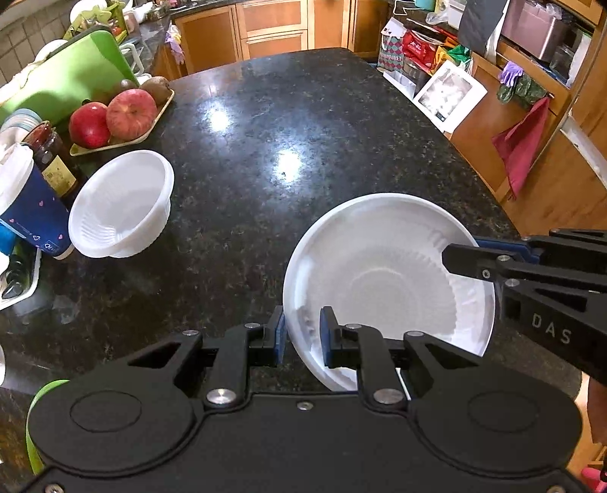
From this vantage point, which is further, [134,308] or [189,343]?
[134,308]

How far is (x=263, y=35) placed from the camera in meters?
1.917

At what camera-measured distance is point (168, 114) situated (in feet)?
1.286

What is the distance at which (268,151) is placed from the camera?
336 mm

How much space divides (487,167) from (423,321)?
1.651m

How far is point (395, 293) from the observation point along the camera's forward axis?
0.588ft

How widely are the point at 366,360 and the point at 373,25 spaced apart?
9.791 ft

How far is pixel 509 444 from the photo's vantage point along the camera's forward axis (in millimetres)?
35

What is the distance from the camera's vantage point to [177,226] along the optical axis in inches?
11.20

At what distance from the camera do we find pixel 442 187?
12.13 inches

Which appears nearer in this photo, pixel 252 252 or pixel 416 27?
pixel 252 252

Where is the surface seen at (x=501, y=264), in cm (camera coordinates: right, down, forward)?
(9.7, 0.9, 11.7)

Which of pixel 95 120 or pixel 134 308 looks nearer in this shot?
pixel 134 308

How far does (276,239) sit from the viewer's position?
275mm

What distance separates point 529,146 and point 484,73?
1.528 ft

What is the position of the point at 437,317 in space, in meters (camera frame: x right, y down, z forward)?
(0.086, 0.046, 0.169)

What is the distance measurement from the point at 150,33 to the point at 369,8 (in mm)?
1896

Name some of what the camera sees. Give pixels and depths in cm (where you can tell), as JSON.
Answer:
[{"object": "large white bowl", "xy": [386, 280], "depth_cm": 18.0}, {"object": "dark jar", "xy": [49, 155]}, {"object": "blue paper cup", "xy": [30, 204]}, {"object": "black granite counter", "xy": [303, 132], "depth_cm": 35.4}, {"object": "green cutting board", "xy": [68, 76]}, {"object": "smaller white bowl", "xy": [121, 204], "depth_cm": 27.5}]
